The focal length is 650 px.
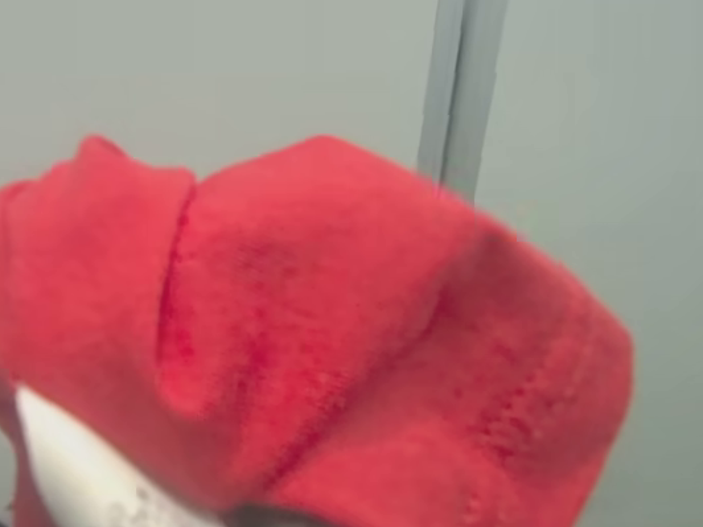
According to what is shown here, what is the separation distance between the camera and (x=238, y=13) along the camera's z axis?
1.858 feet

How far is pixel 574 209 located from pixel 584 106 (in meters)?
0.109

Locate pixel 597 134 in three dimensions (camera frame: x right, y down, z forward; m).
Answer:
(0.253, -0.135, 0.754)

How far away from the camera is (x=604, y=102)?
746 mm

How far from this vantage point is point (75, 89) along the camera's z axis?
0.522 meters

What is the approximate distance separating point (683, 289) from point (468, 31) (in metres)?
0.419

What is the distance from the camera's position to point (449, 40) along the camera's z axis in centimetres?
66.5

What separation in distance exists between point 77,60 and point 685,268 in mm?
716

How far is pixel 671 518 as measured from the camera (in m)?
0.538

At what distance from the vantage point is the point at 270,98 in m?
0.598

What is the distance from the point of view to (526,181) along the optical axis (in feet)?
2.422

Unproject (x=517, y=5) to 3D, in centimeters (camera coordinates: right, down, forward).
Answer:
(15.7, -24.8, 68.0)

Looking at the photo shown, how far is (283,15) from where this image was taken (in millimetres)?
583

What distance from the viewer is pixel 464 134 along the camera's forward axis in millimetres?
706

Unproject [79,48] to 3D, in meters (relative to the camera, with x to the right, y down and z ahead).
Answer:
(-0.221, -0.179, 0.516)
